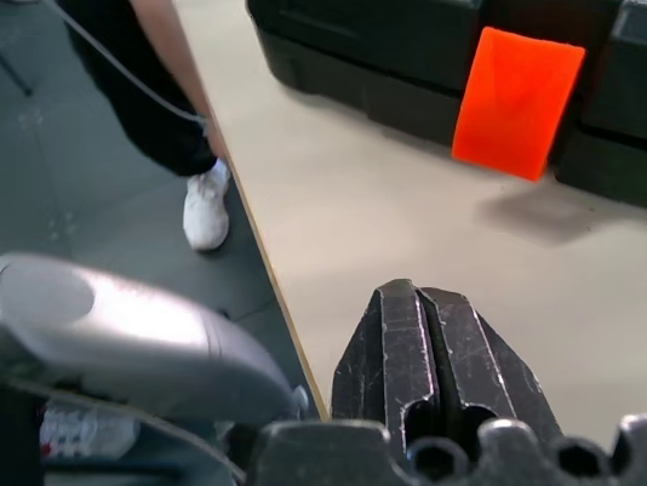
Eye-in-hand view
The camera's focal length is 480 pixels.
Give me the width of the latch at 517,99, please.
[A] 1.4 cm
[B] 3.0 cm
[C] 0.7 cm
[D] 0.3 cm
B
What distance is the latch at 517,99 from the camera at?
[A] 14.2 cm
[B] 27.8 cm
A
